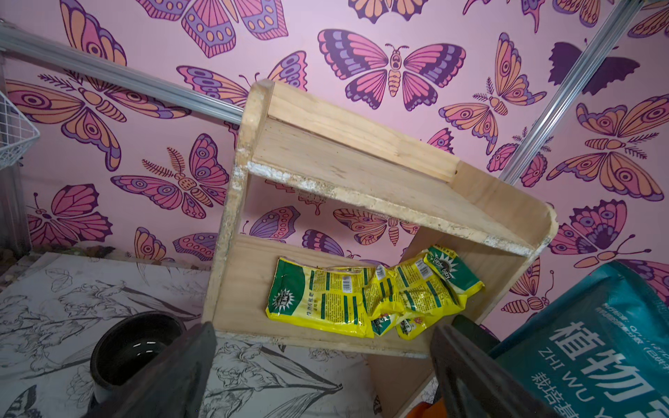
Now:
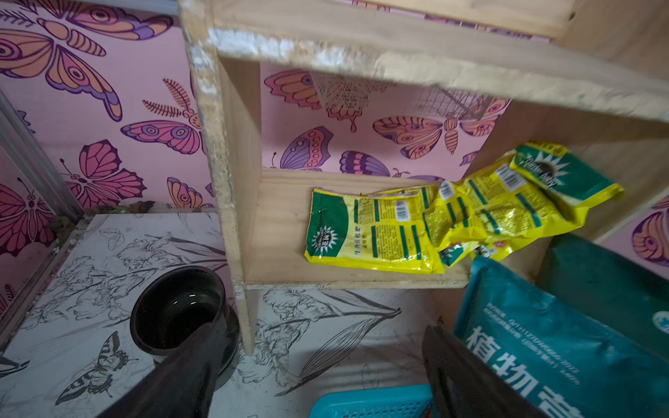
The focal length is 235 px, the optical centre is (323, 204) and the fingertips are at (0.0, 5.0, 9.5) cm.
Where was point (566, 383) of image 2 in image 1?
out of view
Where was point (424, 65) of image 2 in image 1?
[357, 196]
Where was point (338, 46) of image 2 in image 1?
[313, 180]
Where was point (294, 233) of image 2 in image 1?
[259, 292]
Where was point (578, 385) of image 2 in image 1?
out of view
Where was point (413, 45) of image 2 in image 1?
[353, 184]
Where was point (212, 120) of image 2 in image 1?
[232, 203]
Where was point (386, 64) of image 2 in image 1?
[337, 192]
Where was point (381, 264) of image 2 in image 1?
[326, 325]
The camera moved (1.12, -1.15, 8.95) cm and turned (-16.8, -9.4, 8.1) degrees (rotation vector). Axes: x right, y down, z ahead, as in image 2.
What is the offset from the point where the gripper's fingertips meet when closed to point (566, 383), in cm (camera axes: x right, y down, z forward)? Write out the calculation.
Match in image 1: out of view, so can't triangulate
Depth: about 20.3 cm
Right of the camera: about 21.1 cm
Down from the camera: about 14.5 cm
Offset = (right, down, depth) - fingertips = (21.1, 14.5, 20.3) - (0.0, 5.0, 9.5) = (21.1, 9.5, 10.8) cm
Between the fingers? no
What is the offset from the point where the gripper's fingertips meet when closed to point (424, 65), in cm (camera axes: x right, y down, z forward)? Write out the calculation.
Match in image 1: (357, 196)
Lens distortion: small, but non-square pixels can throw off triangulation
Depth: about 12.5 cm
Right of the camera: about 5.4 cm
Down from the camera: about -7.0 cm
Offset = (right, down, depth) - fingertips = (5.4, -7.0, 12.5) - (0.0, 5.0, 9.5) = (5.4, -12.0, 3.0) cm
Between the fingers? no
